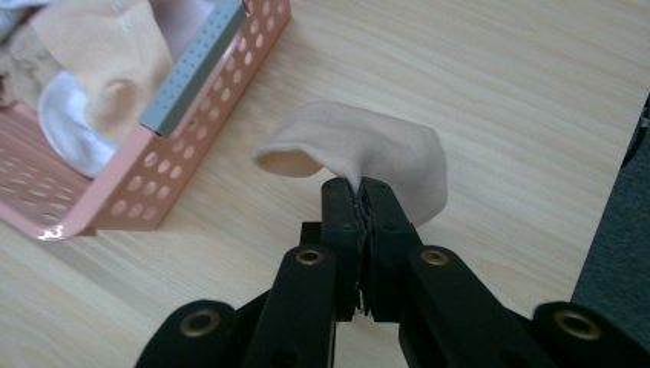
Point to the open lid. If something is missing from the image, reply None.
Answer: None
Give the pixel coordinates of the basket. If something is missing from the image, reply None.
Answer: (x=192, y=154)
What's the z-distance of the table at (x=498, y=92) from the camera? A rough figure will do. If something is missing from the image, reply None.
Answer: About 234 mm.
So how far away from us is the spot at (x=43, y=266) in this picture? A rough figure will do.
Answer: About 227 mm.
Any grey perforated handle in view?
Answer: Yes.
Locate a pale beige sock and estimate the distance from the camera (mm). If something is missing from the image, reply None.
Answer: (x=368, y=151), 133 mm
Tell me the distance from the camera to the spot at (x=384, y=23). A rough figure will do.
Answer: About 251 mm.
